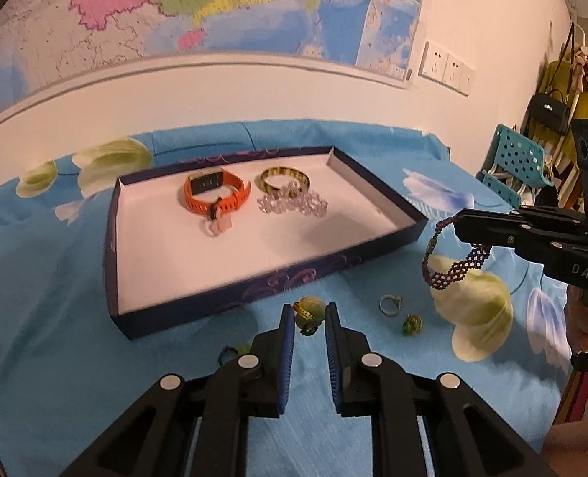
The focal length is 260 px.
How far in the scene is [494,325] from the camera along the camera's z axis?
185mm

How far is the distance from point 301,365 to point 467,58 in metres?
0.77

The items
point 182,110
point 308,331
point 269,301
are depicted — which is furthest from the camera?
point 182,110

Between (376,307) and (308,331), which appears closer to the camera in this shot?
(308,331)

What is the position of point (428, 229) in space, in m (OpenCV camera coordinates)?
(0.167, -0.013, 0.291)

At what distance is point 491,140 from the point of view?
732mm

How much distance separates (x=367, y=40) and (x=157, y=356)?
518mm

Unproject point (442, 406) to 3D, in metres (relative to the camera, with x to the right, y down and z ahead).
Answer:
(0.042, 0.048, 0.053)

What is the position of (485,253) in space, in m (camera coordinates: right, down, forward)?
(0.130, 0.009, 0.140)

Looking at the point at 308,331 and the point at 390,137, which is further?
the point at 390,137

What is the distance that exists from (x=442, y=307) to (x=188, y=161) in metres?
0.31

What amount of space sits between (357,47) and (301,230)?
1.161ft

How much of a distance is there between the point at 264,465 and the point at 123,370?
10.5cm

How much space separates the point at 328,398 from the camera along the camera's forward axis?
0.14 m

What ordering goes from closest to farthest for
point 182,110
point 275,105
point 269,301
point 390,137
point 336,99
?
point 269,301 → point 182,110 → point 275,105 → point 336,99 → point 390,137

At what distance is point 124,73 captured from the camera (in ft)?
0.76

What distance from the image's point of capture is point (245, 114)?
0.36 metres

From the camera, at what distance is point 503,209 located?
15.05 inches

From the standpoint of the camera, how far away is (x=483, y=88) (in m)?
0.53

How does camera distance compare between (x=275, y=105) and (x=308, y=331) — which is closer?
(x=308, y=331)

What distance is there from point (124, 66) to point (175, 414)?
375 millimetres

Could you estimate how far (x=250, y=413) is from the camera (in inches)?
2.61

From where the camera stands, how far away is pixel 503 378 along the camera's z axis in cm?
14.2
